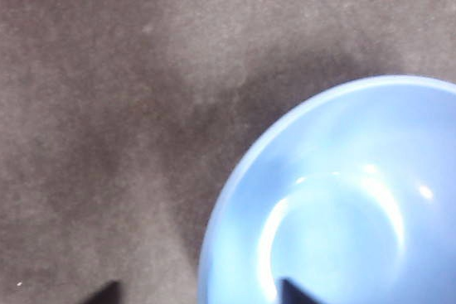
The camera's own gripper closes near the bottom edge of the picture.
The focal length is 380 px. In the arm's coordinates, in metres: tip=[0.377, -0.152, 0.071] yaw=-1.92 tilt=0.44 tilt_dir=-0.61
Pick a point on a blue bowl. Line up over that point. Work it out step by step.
Blue bowl: pixel (339, 203)
Going straight down, the gripper lands at: (204, 289)
Offset right in the image ≈ 0.064 m
Offset up in the image ≈ 0.031 m
Image right, in the arm's axes = (cos(yaw), sin(yaw)) = (cos(-1.92), sin(-1.92)) = (-0.342, -0.940)
Image up, in the arm's axes = (-sin(yaw), cos(yaw)) = (0.940, -0.342)
Move = offset right × image right + offset up × image up = 0.064 × (-0.342, -0.940) + 0.031 × (0.940, -0.342) = (0.007, -0.071) m
New position = tip + move = (0.377, -0.152) + (0.007, -0.071) = (0.384, -0.223) m
Distance to move = √(0.007² + (-0.071)²) = 0.071 m
Lined up before the move (within 0.02 m)? 0.071 ≥ 0.02, so no
